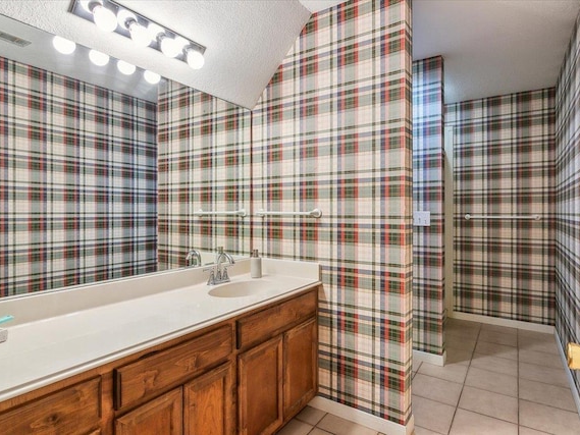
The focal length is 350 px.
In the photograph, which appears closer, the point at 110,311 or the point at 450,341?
the point at 110,311

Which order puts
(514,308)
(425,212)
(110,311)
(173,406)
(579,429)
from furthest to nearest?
(514,308), (425,212), (579,429), (110,311), (173,406)

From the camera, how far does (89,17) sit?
1567 mm

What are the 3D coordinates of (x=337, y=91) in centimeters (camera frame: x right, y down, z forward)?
(28, -73, 202)

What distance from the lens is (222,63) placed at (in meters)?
2.12

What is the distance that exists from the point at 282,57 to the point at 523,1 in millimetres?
1432

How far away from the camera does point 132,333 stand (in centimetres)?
119

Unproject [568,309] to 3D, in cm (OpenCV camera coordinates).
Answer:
(195, 64, 240)

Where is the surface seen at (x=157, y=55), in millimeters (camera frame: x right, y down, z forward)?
(-690, -846, 1854)

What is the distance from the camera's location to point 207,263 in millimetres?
2108

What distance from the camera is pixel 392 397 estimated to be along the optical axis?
1.84 metres

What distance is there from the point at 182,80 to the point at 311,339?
1.65 meters

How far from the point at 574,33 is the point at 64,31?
2931 millimetres

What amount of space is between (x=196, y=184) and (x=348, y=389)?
1495 millimetres

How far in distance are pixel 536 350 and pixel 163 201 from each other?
3173mm

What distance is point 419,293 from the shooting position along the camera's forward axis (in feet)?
8.88

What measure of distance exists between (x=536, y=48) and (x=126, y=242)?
120 inches

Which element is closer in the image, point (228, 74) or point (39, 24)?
point (39, 24)

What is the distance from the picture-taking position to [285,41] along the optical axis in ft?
7.11

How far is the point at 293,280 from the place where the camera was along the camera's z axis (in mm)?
2082

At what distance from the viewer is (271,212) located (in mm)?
2243

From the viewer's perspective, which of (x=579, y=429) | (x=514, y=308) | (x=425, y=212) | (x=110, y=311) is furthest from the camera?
(x=514, y=308)

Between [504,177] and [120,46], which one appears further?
[504,177]
